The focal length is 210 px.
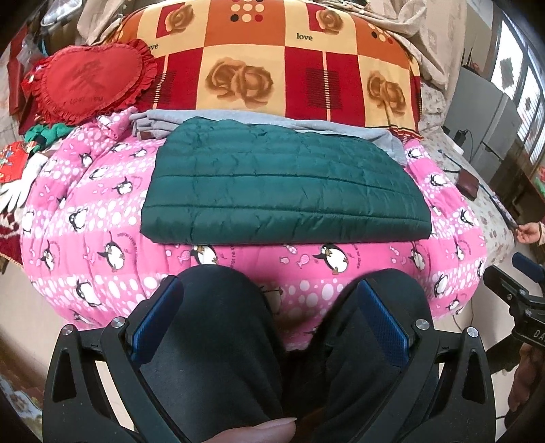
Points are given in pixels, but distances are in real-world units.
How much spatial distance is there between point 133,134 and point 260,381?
663 millimetres

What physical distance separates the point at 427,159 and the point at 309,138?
1.567ft

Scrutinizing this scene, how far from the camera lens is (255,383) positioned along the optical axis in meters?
0.147

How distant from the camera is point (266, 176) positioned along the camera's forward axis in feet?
0.829

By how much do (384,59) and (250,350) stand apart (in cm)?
92.7

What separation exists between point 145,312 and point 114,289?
234mm

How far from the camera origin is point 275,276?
0.282 m

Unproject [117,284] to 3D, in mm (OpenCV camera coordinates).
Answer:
(-217, 87, 231)

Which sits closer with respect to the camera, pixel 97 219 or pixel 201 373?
pixel 201 373

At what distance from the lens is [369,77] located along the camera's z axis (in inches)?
21.69

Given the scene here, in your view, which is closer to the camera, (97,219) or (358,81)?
(97,219)

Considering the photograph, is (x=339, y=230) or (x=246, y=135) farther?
(x=246, y=135)

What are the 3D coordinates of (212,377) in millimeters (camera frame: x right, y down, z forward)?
(-47, 125, 131)

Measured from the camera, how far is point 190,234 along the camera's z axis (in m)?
0.235

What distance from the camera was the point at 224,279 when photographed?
8.09 inches

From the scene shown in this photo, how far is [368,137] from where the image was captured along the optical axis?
22.26 inches

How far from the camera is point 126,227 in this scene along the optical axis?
0.861 feet
